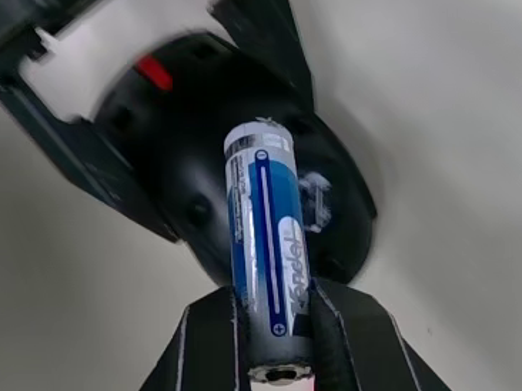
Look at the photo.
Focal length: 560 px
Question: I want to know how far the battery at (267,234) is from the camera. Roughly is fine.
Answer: 10cm

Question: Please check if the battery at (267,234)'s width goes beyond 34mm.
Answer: no

